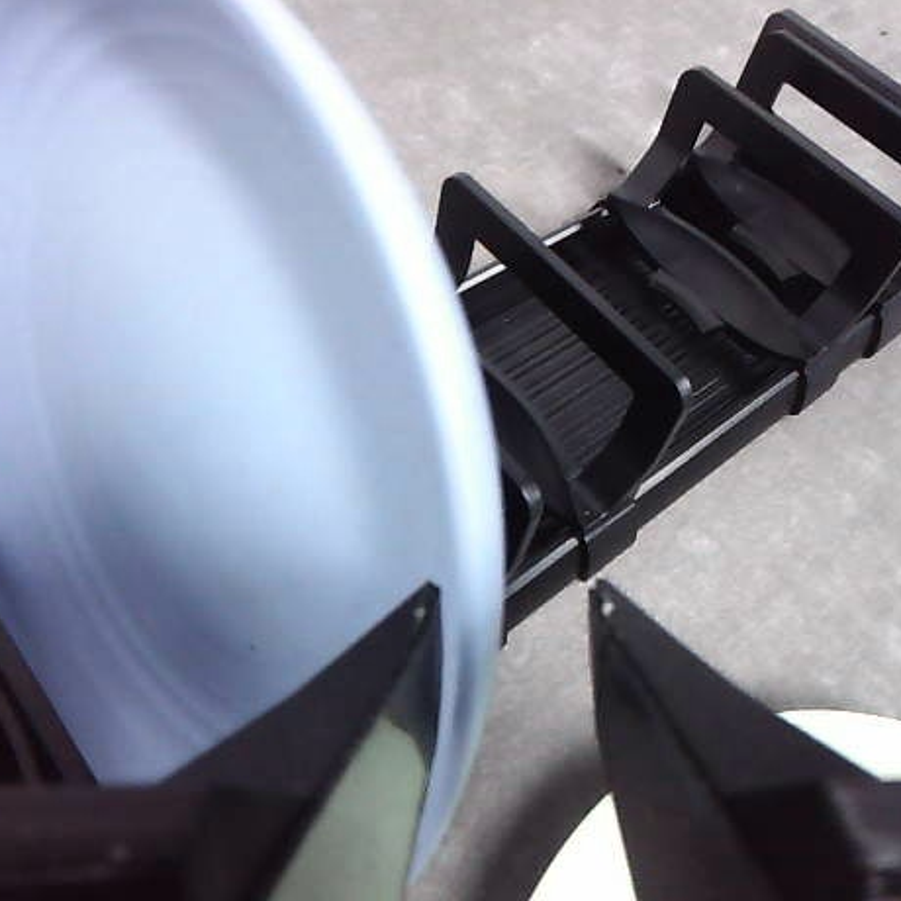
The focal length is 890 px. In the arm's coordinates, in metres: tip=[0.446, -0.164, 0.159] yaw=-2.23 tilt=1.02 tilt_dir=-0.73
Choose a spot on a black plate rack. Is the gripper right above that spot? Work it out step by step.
Black plate rack: at (758, 218)
Spot straight below the gripper: (458, 843)
Gap right in the picture ≈ 0.109 m
Gap up in the picture ≈ 0.226 m
Picture right, in the arm's axes = (cos(yaw), sin(yaw)) = (cos(-2.23), sin(-2.23)) = (-0.612, -0.790)
Picture up, in the arm's axes = (-sin(yaw), cos(yaw)) = (0.790, -0.612)
Move = gap right × picture right + gap up × picture up = 0.109 × (-0.612, -0.790) + 0.226 × (0.790, -0.612) = (0.112, -0.224) m
Target = tip + move = (0.446, -0.164) + (0.112, -0.224) = (0.558, -0.388) m
Length of the move = √(0.112² + (-0.224)²) = 0.250 m
Lined up (within 0.02 m)? 0.250 ≥ 0.02, so no
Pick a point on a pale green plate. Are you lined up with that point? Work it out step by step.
Pale green plate: at (874, 735)
Spot straight below the gripper: (458, 843)
Gap right in the picture ≈ 0.114 m
Gap up in the picture ≈ 0.026 m
Picture right, in the arm's axes = (cos(yaw), sin(yaw)) = (cos(-2.23), sin(-2.23)) = (-0.612, -0.790)
Picture up, in the arm's axes = (-sin(yaw), cos(yaw)) = (0.790, -0.612)
Move = gap right × picture right + gap up × picture up = 0.114 × (-0.612, -0.790) + 0.026 × (0.790, -0.612) = (-0.049, -0.106) m
Target = tip + move = (0.446, -0.164) + (-0.049, -0.106) = (0.397, -0.270) m
Length of the move = √((-0.049)² + (-0.106)²) = 0.117 m
Lined up (within 0.02 m)? 0.117 ≥ 0.02, so no
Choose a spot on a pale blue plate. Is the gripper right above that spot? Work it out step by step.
Pale blue plate: at (132, 351)
Spot straight below the gripper: (458, 843)
Gap right in the picture ≈ -0.082 m
Gap up in the picture ≈ 0.075 m
Picture right, in the arm's axes = (cos(yaw), sin(yaw)) = (cos(-2.23), sin(-2.23)) = (-0.612, -0.790)
Picture up, in the arm's axes = (-sin(yaw), cos(yaw)) = (0.790, -0.612)
Move = gap right × picture right + gap up × picture up = -0.082 × (-0.612, -0.790) + 0.075 × (0.790, -0.612) = (0.109, 0.019) m
Target = tip + move = (0.446, -0.164) + (0.109, 0.019) = (0.555, -0.145) m
Length of the move = √(0.109² + 0.019²) = 0.111 m
Lined up (within 0.02 m)? 0.111 ≥ 0.02, so no
